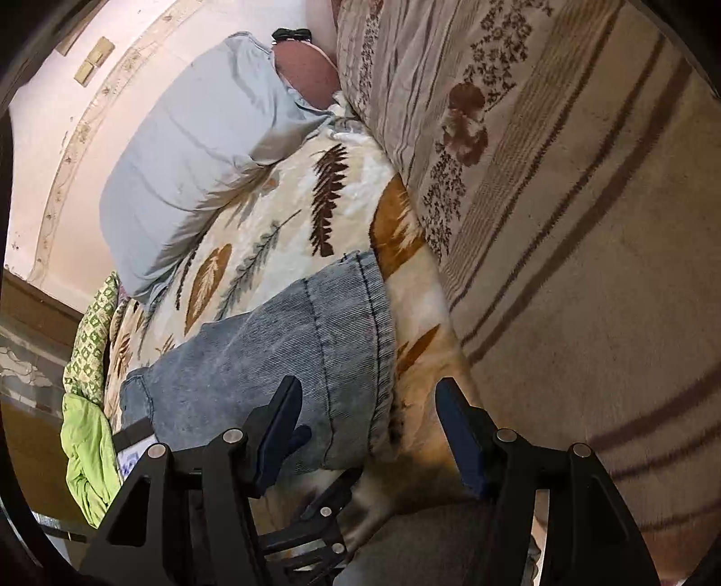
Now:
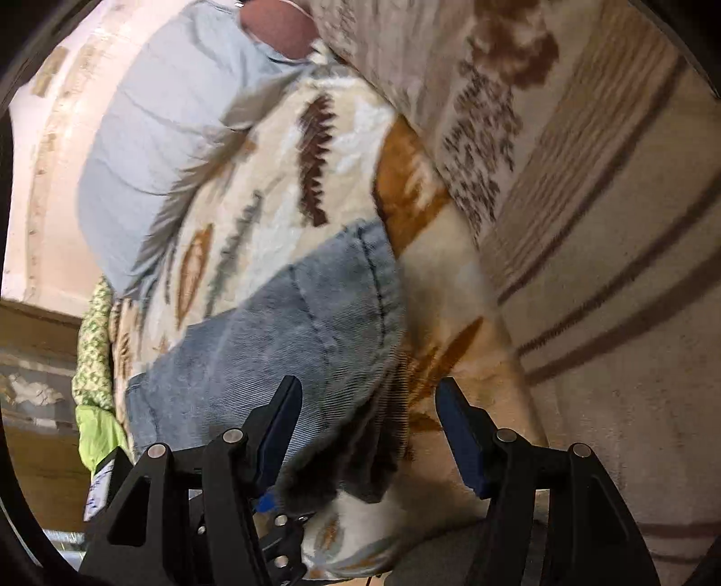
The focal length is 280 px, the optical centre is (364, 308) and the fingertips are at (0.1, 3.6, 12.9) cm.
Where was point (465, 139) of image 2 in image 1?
[435, 198]
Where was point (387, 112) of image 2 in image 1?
[388, 170]
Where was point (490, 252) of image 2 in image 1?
[446, 276]
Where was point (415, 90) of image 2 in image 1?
[408, 158]
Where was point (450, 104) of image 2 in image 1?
[428, 172]
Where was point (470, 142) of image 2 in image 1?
[438, 200]
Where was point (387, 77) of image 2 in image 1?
[391, 142]
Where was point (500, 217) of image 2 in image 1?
[452, 251]
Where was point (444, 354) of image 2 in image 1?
[410, 350]
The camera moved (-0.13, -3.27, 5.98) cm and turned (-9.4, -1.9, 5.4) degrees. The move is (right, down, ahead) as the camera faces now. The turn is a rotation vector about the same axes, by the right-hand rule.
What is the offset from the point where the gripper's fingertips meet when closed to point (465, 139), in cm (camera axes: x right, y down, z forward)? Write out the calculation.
Same point in image 1: (435, 198)
Lens distortion: too large to triangulate
Depth by eye ≈ 11.9 cm
Right of the camera ≈ 5.2 cm
Down from the camera ≈ -8.8 cm
From the fingertips = (right, down, depth) - fingertips = (5.2, -8.8, 11.9) - (0.1, 3.6, 12.9) = (5.1, -12.4, -1.0) cm
Would the fingertips close on that exact spot? no
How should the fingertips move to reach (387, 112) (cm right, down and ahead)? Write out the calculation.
Same point in image 1: (388, 170)
Lens distortion: too large to triangulate
Depth by eye ≈ 22.1 cm
Right of the camera ≈ 2.2 cm
Down from the camera ≈ -19.0 cm
From the fingertips = (right, down, depth) - fingertips = (2.2, -19.0, 22.1) - (0.1, 3.6, 12.9) = (2.1, -22.6, 9.2) cm
Would the fingertips close on that exact spot? no
